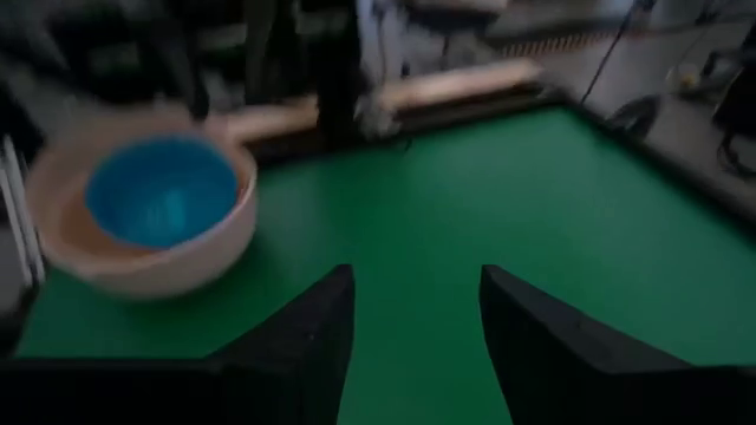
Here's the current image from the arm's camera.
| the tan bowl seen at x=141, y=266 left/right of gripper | Left. |
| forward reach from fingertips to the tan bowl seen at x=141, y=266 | 164 millimetres. |
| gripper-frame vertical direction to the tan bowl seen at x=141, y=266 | Down. |
